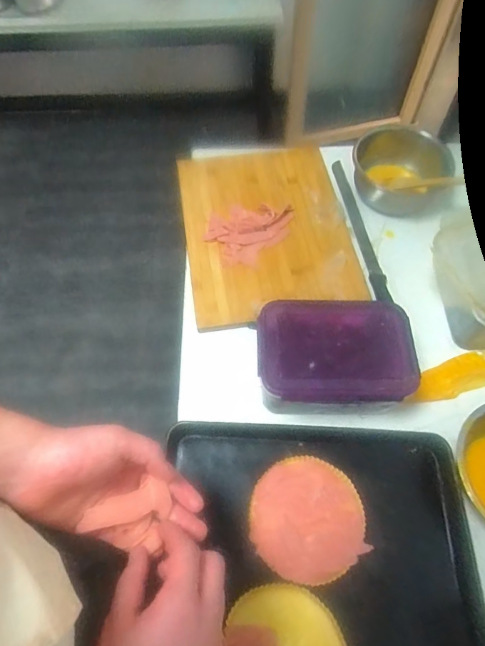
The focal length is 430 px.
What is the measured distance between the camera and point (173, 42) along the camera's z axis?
6.054 ft

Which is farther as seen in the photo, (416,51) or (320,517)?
(416,51)

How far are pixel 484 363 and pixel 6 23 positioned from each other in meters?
1.839

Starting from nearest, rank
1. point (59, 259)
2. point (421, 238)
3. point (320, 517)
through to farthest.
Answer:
point (320, 517) → point (421, 238) → point (59, 259)

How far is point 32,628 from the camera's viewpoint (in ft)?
0.781

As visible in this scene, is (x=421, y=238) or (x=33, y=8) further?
(x=33, y=8)

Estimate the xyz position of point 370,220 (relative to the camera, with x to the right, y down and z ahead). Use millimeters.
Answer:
(248, -198, 826)

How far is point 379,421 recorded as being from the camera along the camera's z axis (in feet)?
2.101

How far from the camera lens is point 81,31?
1.528 metres

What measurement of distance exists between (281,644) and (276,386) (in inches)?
11.59

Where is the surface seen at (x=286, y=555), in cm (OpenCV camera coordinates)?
(5.5, 29.1, 53.6)

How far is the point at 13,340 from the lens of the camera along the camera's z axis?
5.637 feet

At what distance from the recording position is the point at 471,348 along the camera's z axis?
0.682 meters

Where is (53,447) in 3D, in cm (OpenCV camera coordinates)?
(-15.3, 10.1, 34.5)

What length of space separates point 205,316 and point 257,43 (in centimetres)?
179.5

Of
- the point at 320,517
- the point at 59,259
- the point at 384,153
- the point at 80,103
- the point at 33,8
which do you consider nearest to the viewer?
the point at 320,517

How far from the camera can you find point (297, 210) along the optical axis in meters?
0.823

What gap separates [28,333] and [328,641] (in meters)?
1.597

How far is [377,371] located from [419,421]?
151 millimetres

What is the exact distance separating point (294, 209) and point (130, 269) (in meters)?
1.206

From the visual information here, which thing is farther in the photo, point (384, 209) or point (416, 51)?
point (416, 51)

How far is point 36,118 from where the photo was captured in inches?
93.60

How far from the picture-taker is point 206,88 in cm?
222.4
